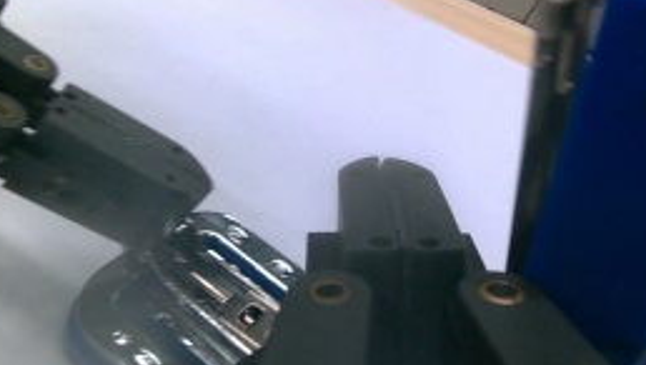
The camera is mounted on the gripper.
Work out how far the point at (274,101) is from the camera's viewpoint. (in inches) Roughly is fine. Say it as you would aloud.
nine inches
Work out how far the point at (234,288) is from the camera's viewpoint. (in inches) Roughly is fine. Say it as you would aloud.
six inches
Work out how far the point at (186,253) is from the camera's viewpoint. (in inches) Roughly is fine. Say it as you would aloud.
six inches
Work out how far the point at (274,198) is from the camera's viewpoint. (in inches) Roughly is fine. Say it as you would aloud.
eight inches
